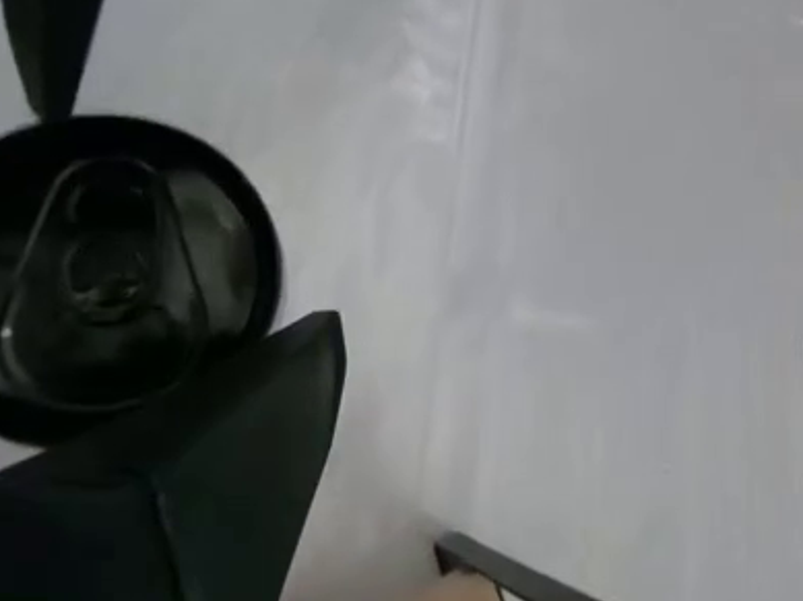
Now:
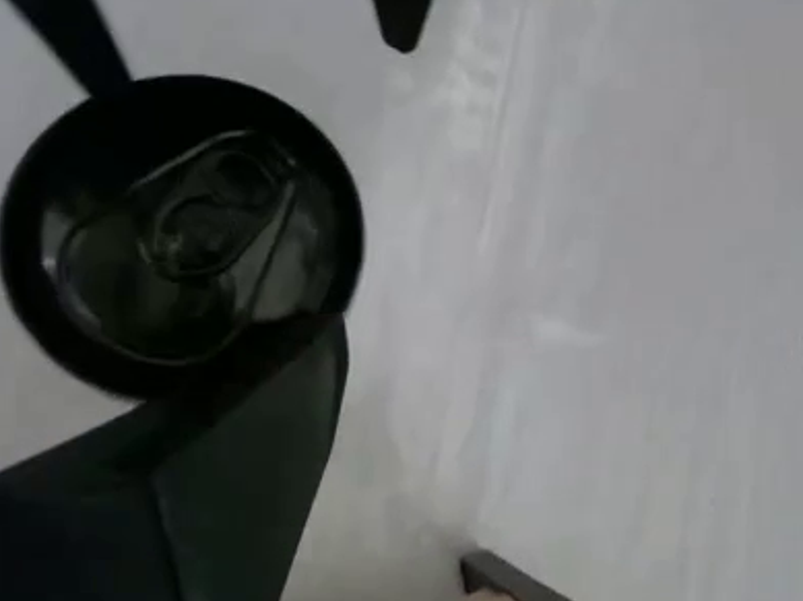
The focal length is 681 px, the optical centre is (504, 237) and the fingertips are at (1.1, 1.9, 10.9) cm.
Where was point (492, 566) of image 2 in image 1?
[464, 547]
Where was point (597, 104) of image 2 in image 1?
[552, 87]
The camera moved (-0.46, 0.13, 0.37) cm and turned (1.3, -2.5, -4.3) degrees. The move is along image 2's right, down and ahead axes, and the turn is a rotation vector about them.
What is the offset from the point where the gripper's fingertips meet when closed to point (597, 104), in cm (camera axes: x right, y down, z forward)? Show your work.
In image 1: (552, 87)
Lens distortion: small
Corrected for the turn = (552, 87) rotated by (-1.3, 2.5, 4.3) degrees = (592, 108)
Disparity in x = 592 − 597 = -5 px, too small to triangulate
Depth by eye ≈ 33.6 cm
Right of the camera = (x − centre x) × depth / focal length = (597 − 504) × 33.6 / 681 = 4.6 cm
Down from the camera = (y − centre y) × depth / focal length = (104 − 237) × 33.6 / 681 = -6.6 cm
Offset = (right, down, depth) − fingertips = (4.6, -6.6, 33.6) − (1.1, 1.9, 10.9) = (3.5, -8.5, 22.7) cm
Between the fingers? no
